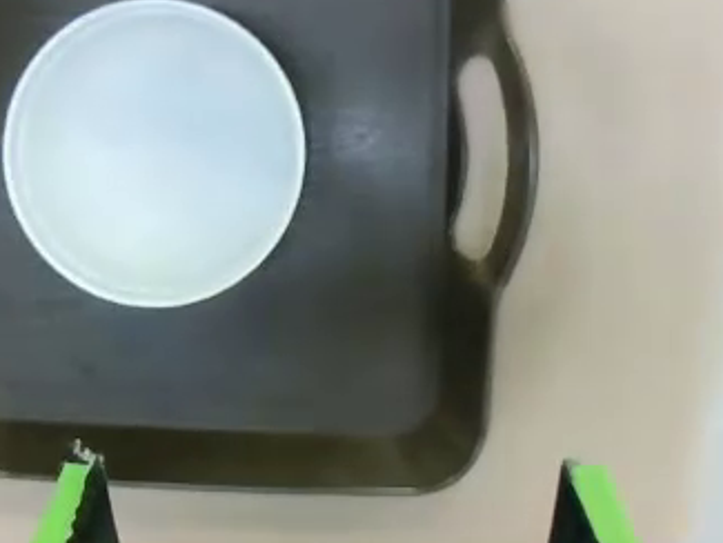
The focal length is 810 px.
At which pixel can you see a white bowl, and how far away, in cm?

(x=156, y=152), 32 centimetres

